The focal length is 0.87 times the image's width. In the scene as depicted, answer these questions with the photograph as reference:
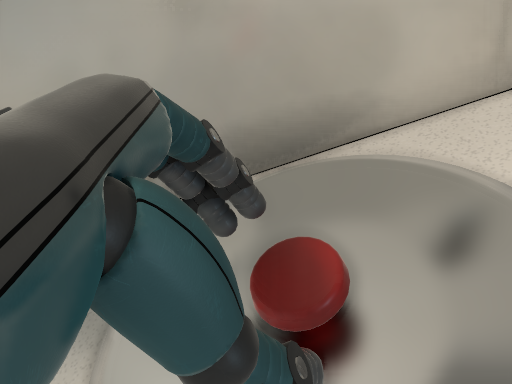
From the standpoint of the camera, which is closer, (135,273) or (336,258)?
(135,273)

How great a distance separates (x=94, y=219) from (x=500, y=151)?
0.972ft

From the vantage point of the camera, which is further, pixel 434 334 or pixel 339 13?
pixel 339 13

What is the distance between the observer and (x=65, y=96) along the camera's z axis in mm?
102

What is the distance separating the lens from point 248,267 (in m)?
0.25

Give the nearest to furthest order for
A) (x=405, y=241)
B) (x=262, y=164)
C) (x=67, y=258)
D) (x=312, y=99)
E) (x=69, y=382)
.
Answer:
(x=67, y=258)
(x=405, y=241)
(x=69, y=382)
(x=312, y=99)
(x=262, y=164)

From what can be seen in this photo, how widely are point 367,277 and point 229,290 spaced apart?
133 millimetres

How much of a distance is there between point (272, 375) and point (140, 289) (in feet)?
0.17

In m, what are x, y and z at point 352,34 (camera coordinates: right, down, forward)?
(0.063, -0.104, 0.296)

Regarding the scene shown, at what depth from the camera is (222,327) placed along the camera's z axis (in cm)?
10.1

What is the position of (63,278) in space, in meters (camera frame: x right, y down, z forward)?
(-0.029, 0.013, 0.067)

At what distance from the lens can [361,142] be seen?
1.154 feet

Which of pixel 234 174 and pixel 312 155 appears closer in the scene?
pixel 234 174

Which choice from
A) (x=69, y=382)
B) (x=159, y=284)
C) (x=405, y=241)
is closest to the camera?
(x=159, y=284)

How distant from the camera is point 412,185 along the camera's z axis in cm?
26.6

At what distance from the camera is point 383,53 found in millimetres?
307

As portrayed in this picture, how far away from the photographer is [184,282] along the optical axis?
0.09 metres

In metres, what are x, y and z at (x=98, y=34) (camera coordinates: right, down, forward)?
(-0.097, -0.097, 0.278)

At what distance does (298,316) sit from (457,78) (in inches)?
9.27

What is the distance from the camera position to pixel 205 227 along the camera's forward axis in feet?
0.33

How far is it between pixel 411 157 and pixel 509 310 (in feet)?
0.44

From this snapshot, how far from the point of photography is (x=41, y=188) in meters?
0.07

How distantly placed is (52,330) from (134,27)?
0.25m
